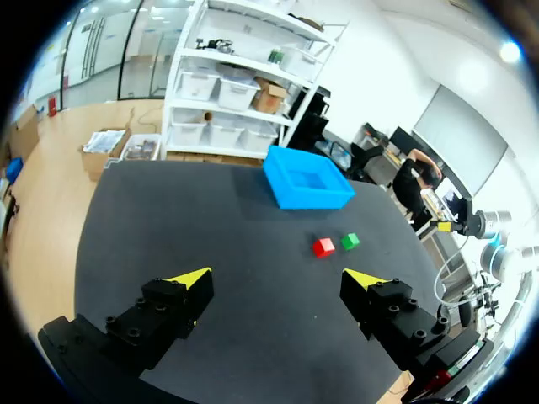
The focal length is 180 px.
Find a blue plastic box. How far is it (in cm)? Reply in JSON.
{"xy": [306, 180], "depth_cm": 54.2}
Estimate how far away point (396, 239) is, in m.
0.567
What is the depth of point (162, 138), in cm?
116.4
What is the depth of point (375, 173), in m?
2.837
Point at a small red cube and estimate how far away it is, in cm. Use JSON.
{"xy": [322, 247], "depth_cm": 34.7}
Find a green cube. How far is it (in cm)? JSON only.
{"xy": [350, 241], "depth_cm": 40.0}
